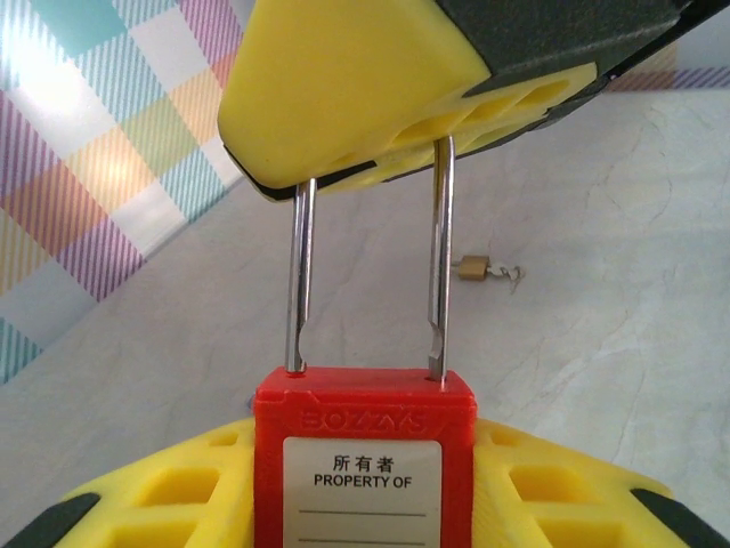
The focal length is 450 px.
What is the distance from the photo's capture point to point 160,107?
642 mm

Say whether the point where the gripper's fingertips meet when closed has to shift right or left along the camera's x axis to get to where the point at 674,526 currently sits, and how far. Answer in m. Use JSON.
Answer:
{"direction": "right", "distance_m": 0.038}

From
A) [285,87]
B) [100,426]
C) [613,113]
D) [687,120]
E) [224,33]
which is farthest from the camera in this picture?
[224,33]

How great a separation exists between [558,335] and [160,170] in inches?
22.95

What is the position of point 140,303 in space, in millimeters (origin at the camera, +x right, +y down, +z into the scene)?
(-278, 35, 570)

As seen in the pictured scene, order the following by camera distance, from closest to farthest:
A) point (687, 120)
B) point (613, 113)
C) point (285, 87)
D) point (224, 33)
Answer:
1. point (285, 87)
2. point (687, 120)
3. point (613, 113)
4. point (224, 33)

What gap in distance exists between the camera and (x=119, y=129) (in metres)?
0.606

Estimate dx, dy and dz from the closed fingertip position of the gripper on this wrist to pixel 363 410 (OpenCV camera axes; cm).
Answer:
(0.0, -1.3, -1.9)

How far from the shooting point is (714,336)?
0.300 metres

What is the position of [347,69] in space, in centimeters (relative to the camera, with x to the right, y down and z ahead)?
(-0.2, -2.8, 6.1)

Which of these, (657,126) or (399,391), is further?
(657,126)

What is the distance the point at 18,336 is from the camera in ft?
1.827

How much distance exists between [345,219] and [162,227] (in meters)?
0.305

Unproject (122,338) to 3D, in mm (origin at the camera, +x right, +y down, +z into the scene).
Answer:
(-278, 74, 525)

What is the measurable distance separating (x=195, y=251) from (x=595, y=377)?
0.509 meters

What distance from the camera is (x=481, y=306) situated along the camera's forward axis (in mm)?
384

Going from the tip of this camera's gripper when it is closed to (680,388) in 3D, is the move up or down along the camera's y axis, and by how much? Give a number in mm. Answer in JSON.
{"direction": "down", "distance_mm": 37}

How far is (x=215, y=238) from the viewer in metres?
0.629

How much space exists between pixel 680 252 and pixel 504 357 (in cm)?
17.0

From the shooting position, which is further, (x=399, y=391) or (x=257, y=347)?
(x=257, y=347)

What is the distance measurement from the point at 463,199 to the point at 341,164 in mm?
454

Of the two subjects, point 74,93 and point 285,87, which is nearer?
point 285,87

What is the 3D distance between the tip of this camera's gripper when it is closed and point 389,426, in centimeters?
2.2

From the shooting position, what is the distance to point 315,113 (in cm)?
6.5

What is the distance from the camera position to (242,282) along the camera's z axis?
52.7 centimetres

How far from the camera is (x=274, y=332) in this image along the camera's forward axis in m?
0.446
